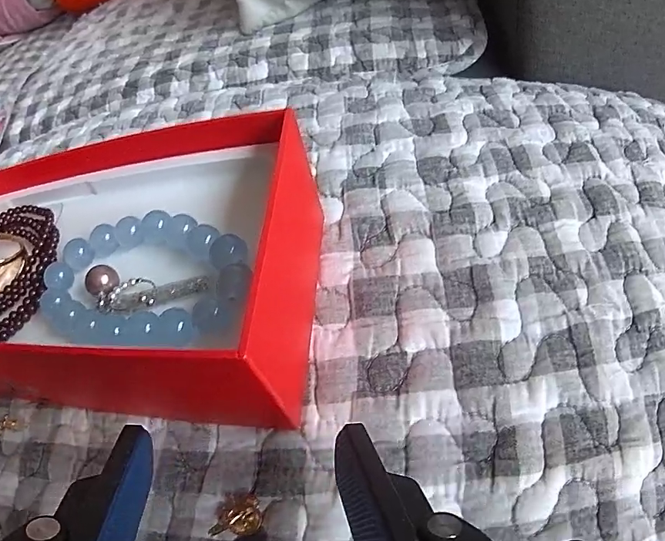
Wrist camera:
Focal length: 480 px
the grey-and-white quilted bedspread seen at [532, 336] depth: 0.154 metres
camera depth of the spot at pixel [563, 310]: 0.158 metres
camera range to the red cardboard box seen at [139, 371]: 0.119 metres
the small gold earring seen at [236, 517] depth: 0.132 metres
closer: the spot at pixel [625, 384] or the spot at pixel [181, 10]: The spot at pixel [625, 384]
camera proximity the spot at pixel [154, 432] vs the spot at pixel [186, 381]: The spot at pixel [186, 381]
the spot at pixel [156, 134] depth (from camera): 0.171 metres
